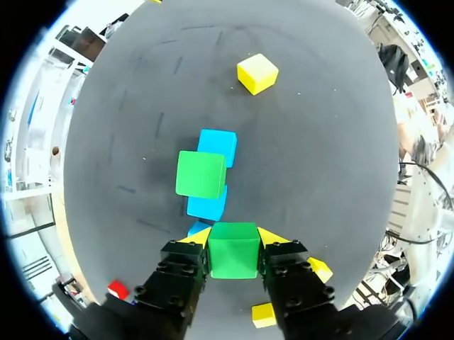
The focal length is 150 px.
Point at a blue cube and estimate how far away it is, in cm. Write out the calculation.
Position in the image: (220, 142)
Edge pixels: (198, 144), (235, 150)
Apparent size = sqrt((235 - 198)^2 + (150 - 144)^2) = 37 px
Real size ≈ 3.2 cm
Depth = focal length * real size / apparent size = 150 * 3.2 / 37 = 13.0 cm
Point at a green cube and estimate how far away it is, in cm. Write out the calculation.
Position in the image: (201, 170)
Edge pixels: (198, 196), (203, 152)
Apparent size = sqrt((203 - 198)^2 + (196 - 152)^2) = 44 px
Real size ≈ 2.9 cm
Depth = focal length * real size / apparent size = 150 * 2.9 / 44 = 9.9 cm
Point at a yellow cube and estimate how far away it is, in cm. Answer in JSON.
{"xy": [257, 74], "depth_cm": 11.9}
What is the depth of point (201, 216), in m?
0.124
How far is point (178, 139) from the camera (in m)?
0.154
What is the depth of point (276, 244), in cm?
7.3
